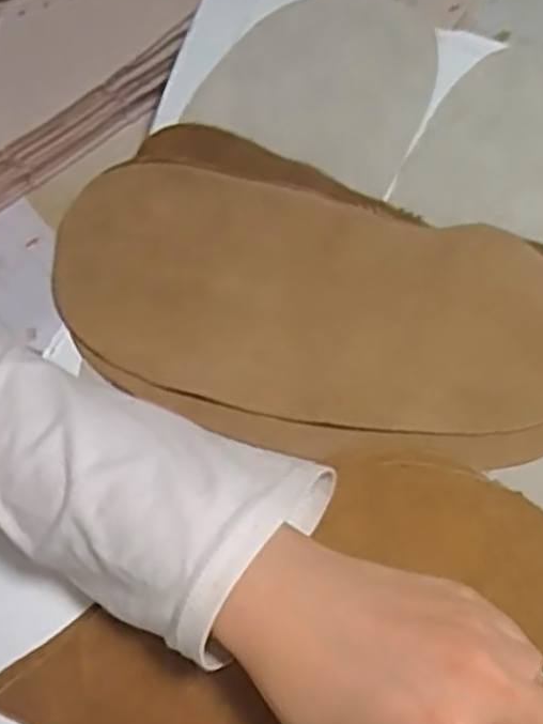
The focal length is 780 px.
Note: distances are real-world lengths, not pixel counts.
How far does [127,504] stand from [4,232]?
0.675 feet

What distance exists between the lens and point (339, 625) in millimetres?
237

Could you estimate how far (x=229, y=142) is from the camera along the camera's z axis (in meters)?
0.39

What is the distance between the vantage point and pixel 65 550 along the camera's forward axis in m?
0.29

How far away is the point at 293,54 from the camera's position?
1.311 ft

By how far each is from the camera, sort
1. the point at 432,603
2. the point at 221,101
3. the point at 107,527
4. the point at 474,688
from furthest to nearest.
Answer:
1. the point at 221,101
2. the point at 107,527
3. the point at 432,603
4. the point at 474,688

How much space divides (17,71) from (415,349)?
0.25 meters

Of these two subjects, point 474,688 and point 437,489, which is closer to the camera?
point 474,688

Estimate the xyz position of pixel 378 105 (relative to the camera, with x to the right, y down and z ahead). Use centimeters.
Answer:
(5.2, -12.1, 38.3)

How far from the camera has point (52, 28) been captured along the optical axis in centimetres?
43.8

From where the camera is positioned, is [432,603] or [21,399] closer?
[432,603]

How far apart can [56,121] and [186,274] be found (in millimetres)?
111

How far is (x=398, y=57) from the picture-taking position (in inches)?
15.22

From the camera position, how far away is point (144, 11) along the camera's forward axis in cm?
44.3

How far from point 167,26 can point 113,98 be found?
46 millimetres

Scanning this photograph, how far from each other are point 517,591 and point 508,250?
14.6 cm

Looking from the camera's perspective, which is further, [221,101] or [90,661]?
[221,101]

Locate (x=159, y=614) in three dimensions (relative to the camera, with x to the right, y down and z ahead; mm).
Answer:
(-38, 86, 263)

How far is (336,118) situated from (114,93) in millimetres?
122

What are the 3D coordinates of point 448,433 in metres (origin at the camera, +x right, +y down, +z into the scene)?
(0.075, 0.031, 0.324)

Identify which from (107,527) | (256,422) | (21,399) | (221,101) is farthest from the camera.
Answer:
(221,101)

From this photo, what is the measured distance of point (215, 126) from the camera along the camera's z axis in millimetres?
398

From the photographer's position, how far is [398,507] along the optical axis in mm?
313
